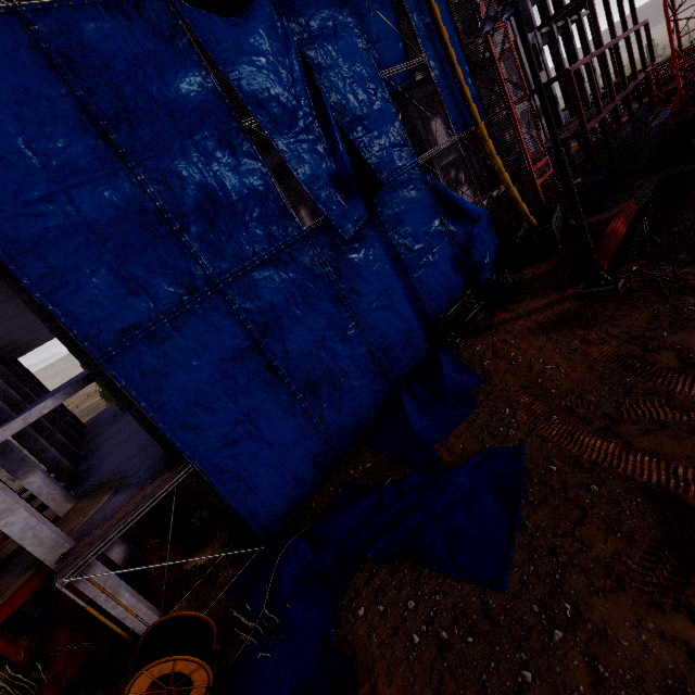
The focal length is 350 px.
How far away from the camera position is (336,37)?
47.1 ft

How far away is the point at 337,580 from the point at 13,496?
30.5ft

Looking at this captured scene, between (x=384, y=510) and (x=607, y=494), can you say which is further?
(x=384, y=510)

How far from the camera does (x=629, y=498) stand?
24.8 ft

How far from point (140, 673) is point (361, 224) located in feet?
48.2

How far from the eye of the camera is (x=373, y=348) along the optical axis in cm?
1498

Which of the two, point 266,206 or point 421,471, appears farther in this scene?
point 266,206

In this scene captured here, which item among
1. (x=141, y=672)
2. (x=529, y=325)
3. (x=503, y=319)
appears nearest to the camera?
(x=141, y=672)

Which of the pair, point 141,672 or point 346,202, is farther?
point 346,202

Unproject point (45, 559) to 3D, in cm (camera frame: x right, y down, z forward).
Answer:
(-857, 602, 985)

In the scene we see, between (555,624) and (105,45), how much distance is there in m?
17.4

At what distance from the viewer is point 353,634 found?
8016 mm

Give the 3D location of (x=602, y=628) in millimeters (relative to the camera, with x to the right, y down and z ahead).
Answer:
(4383, 4831, 5980)

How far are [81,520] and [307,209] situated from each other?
57.4ft

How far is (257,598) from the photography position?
1000cm

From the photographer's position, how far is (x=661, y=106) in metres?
26.6

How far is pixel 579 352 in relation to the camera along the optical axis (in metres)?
11.9

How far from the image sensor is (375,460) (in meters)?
12.7

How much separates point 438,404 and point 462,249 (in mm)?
9844

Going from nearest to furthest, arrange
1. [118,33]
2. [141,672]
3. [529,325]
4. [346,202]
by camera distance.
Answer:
1. [141,672]
2. [118,33]
3. [346,202]
4. [529,325]

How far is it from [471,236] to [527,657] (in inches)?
704

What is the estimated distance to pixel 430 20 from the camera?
18047 mm

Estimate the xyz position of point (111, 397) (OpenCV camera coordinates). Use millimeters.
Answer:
(-17470, 3735, 25703)
